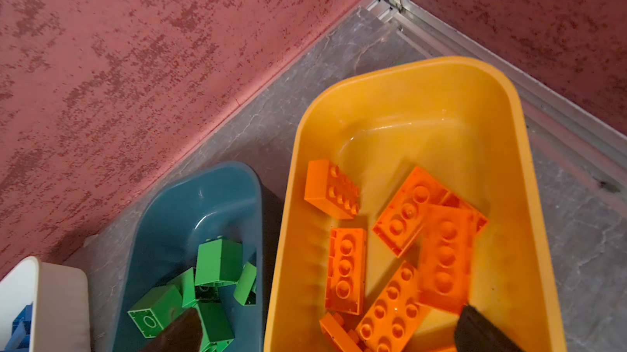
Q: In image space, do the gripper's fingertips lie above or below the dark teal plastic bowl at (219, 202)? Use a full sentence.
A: In the photo, the gripper's fingertips are below the dark teal plastic bowl at (219, 202).
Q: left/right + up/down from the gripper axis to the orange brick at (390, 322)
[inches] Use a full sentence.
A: The alignment correction needed for the orange brick at (390, 322) in the gripper's frame is 1.9 inches right and 3.3 inches down.
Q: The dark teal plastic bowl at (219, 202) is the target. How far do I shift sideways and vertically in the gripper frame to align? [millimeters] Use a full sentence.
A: Aligning the claw with the dark teal plastic bowl at (219, 202) in the gripper frame takes 121 millimeters left and 79 millimeters down.
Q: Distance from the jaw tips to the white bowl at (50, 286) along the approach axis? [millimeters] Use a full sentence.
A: The along-axis distance from the fingertips to the white bowl at (50, 286) works out to 182 millimeters.
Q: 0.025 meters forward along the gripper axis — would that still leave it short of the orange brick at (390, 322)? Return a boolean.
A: True
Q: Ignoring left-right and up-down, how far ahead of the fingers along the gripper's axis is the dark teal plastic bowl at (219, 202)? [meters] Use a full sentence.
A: The gripper's remaining advance to be level with the dark teal plastic bowl at (219, 202) is 0.203 meters.
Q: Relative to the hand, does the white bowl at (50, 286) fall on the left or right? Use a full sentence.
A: Measured against the claw, the white bowl at (50, 286) lies left.
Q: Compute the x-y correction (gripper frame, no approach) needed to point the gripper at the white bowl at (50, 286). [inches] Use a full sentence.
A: In the tool frame, pointing the fingers straight at the white bowl at (50, 286) calls for a shift of 13.7 inches left and 7.2 inches down.
